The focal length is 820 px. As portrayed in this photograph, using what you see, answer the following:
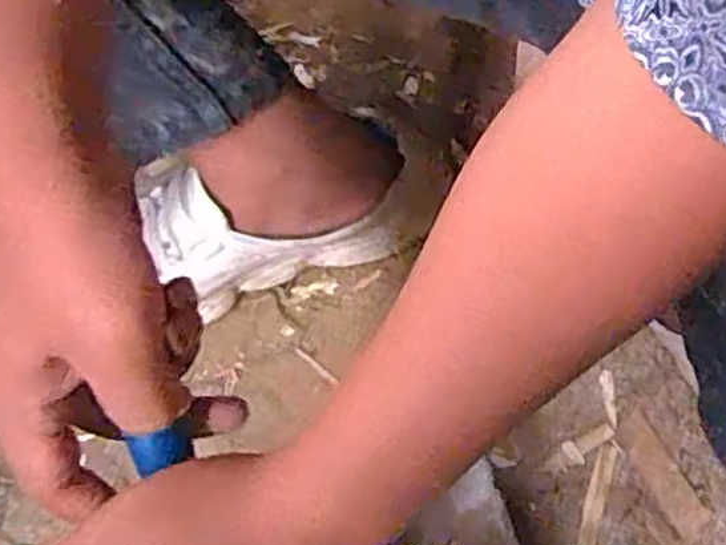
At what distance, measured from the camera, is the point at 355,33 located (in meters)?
0.660

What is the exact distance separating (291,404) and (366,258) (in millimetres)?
117

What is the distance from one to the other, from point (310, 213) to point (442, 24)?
21.0cm

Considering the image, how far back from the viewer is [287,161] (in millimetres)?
516

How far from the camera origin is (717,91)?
0.207m

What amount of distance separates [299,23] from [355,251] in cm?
19.2

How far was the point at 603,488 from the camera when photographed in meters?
0.540

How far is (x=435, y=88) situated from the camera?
25.28 inches

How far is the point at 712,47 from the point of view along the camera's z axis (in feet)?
0.658

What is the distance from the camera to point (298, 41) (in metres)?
0.661

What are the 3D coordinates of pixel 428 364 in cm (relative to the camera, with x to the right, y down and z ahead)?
(2.4, 3.2, 28.6)

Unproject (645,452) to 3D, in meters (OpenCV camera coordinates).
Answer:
(0.197, 0.126, 0.542)

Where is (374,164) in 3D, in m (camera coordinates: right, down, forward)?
(0.010, -0.068, 0.530)

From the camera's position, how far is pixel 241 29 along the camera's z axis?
0.475 m

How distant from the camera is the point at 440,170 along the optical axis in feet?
2.066

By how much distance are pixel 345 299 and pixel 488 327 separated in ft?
1.100
